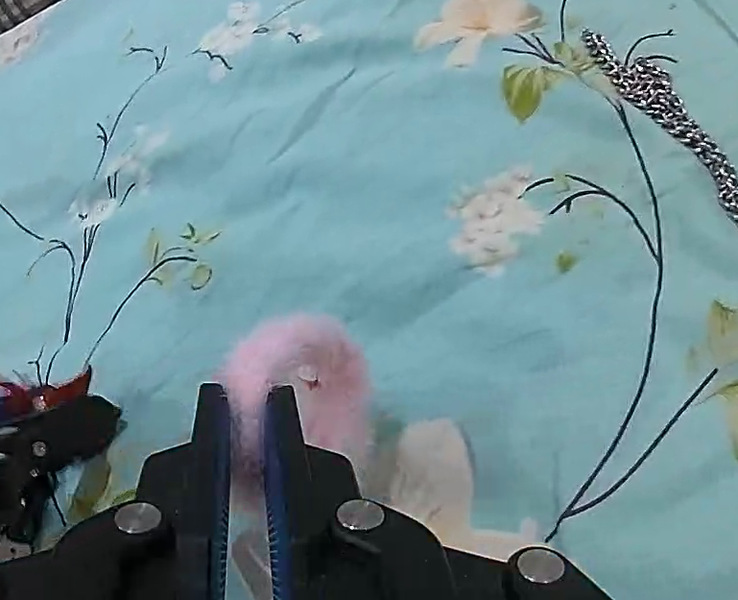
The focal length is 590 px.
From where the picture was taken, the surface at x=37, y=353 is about 0.257 m away.
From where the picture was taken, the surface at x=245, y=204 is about 0.242 m away.
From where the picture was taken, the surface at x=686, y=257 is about 0.169 m away.
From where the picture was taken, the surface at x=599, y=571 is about 0.131 m away.
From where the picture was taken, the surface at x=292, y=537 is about 0.076 m away.
